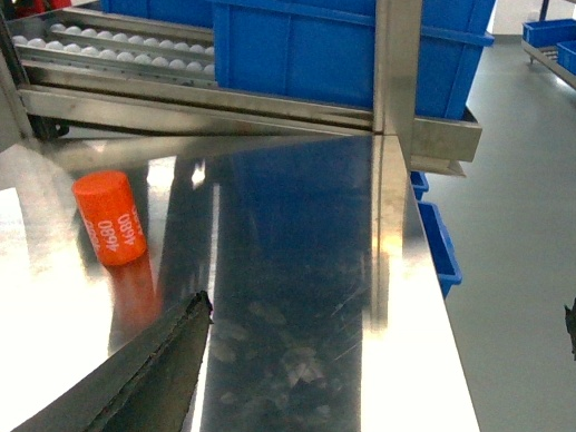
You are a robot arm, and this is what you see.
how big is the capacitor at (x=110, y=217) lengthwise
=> 9.3 cm
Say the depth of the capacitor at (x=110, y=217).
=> 41.1 cm
